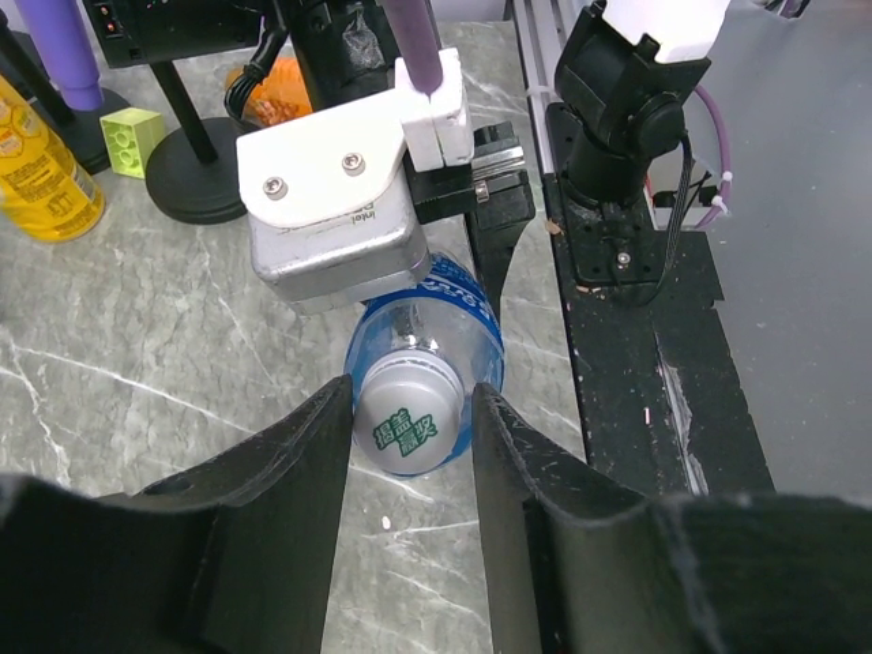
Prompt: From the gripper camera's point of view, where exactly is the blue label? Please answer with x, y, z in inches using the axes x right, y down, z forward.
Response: (0.2, -0.6, 7.0)

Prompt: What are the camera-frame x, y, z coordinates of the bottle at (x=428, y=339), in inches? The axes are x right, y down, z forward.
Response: (-0.1, 0.1, 6.3)

